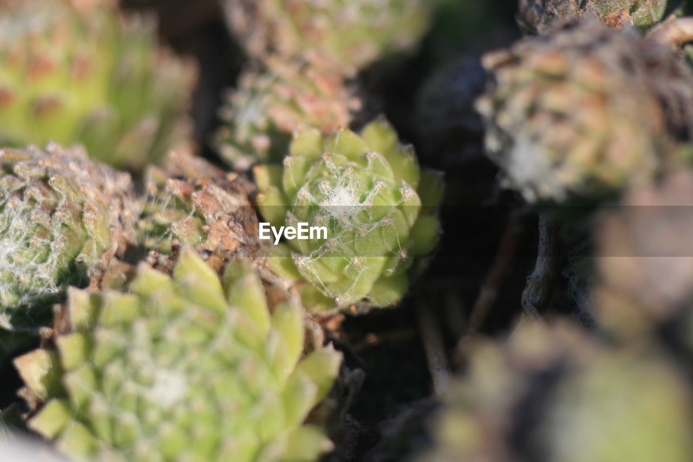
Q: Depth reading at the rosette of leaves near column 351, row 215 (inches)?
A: roughly 4.2 inches
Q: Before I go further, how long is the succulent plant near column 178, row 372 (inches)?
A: roughly 1.2 inches
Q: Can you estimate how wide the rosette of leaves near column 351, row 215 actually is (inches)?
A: roughly 0.8 inches
